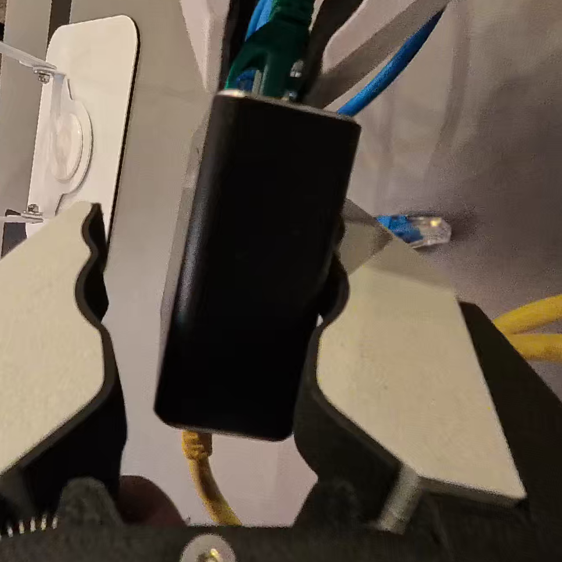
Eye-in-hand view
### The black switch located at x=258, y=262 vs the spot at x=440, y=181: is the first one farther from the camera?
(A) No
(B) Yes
A

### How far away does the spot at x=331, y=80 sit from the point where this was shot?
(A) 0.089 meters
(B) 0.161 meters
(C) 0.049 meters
A

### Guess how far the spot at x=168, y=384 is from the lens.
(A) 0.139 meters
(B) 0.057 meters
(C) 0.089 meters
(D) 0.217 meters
C

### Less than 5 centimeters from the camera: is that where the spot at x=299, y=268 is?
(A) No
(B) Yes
A

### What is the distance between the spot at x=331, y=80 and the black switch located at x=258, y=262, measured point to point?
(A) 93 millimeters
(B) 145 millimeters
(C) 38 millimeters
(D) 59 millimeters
C

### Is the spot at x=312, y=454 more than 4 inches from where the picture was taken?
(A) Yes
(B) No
B

